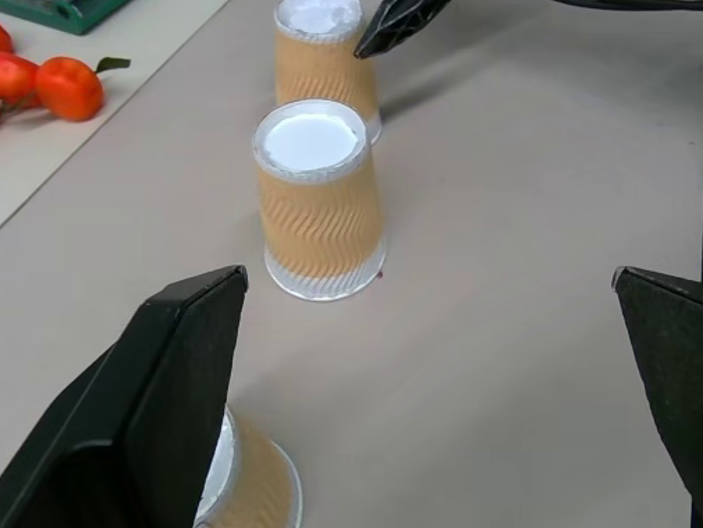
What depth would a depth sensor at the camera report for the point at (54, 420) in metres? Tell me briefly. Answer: 0.064 m or so.
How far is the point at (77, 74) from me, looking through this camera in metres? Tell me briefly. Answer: 0.377 m from the camera.
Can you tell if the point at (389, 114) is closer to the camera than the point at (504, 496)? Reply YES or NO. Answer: NO
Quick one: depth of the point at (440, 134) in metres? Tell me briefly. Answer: Estimated at 0.372 m.
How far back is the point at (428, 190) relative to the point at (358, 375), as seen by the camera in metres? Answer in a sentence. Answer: It's 0.069 m farther away.
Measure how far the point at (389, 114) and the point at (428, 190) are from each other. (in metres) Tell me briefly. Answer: 0.077 m or so.
